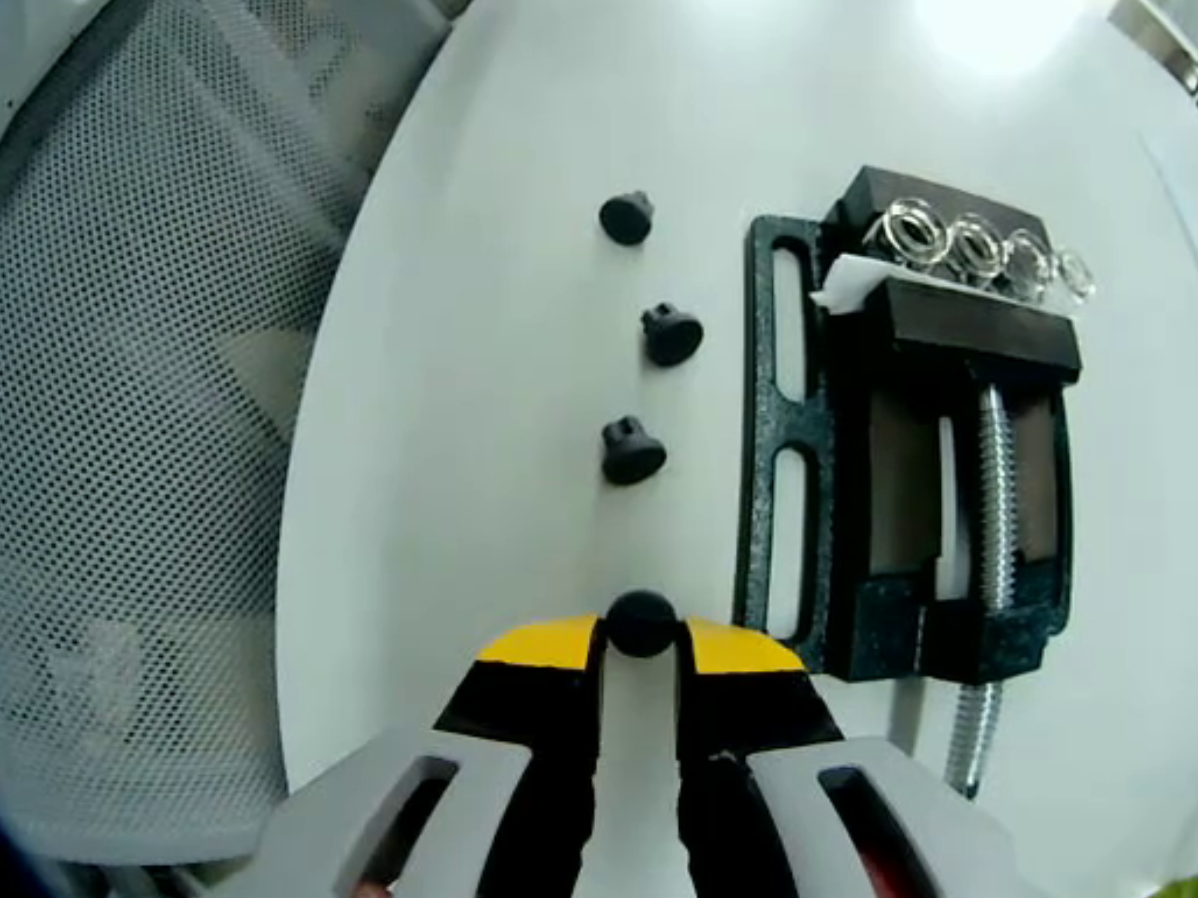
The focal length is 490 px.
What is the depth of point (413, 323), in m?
0.16
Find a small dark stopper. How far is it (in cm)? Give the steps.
Location: (670, 332)
Opposite edges: (672, 306), (672, 365)
Size in pixels = 365 − 306 = 59 px
Real size ≈ 1.8 cm
Depth = focal length × real size ÷ size in pixels = 490 × 1.8 ÷ 59 = 14.9 cm
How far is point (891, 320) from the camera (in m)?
0.11
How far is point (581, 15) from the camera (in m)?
0.22
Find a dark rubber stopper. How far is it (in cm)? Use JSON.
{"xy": [639, 619], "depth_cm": 11.5}
